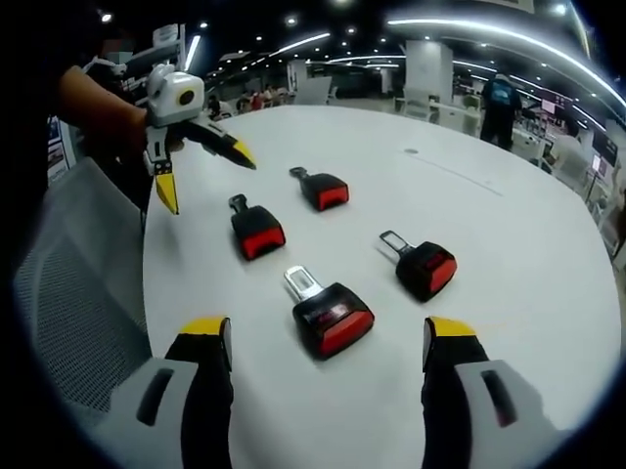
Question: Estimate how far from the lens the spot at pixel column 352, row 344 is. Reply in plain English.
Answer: It's about 0.144 metres away.

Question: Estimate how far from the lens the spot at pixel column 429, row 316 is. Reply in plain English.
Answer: It's about 0.156 metres away.

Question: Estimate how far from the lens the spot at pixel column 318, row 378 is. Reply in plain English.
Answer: It's about 0.125 metres away.

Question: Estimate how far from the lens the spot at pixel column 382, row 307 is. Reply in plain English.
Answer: It's about 0.170 metres away.

